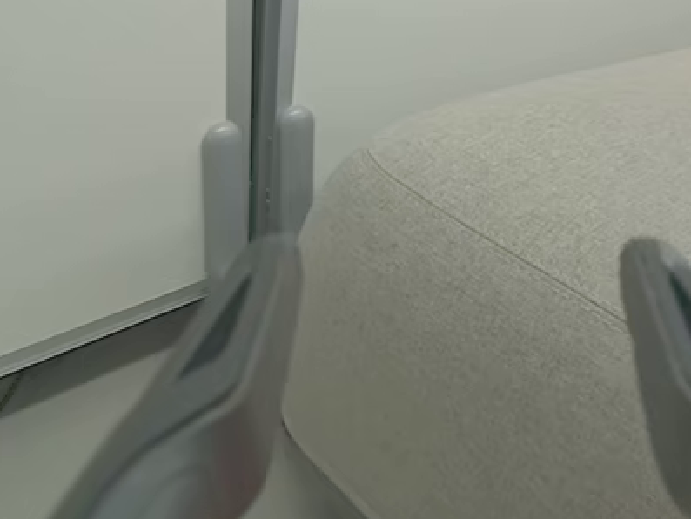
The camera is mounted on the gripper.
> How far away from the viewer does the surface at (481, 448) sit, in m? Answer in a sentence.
The distance between the lens and the surface at (481, 448) is 0.444 metres.
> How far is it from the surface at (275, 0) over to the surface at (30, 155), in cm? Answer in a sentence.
Measured in 3D, the distance from the surface at (275, 0) to the surface at (30, 155) is 23.7 centimetres.
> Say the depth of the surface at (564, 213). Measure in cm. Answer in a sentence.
Measured from the camera, the surface at (564, 213) is 44.1 centimetres away.
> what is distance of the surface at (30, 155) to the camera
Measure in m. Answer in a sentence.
The distance between the lens and the surface at (30, 155) is 0.677 metres.
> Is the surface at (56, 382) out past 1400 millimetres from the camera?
no
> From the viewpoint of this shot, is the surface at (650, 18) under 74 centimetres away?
no
